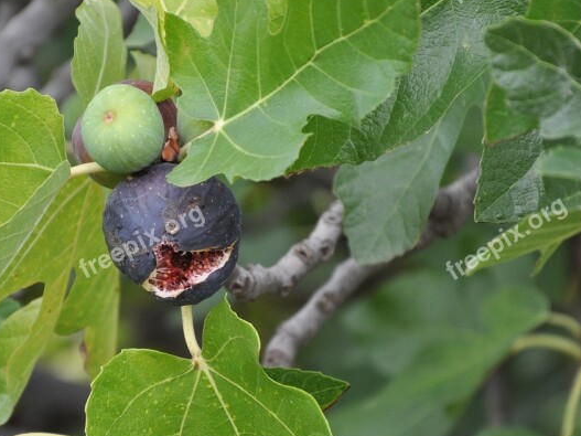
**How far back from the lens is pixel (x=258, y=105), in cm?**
It's 52.4 centimeters away.

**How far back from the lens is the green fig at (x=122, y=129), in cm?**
It's 53.1 centimeters away.

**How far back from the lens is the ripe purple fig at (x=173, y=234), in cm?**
It's 53.0 centimeters away.

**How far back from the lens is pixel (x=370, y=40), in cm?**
It's 49.7 centimeters away.

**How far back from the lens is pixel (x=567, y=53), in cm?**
It's 48.7 centimeters away.

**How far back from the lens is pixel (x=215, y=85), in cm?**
It's 52.9 centimeters away.

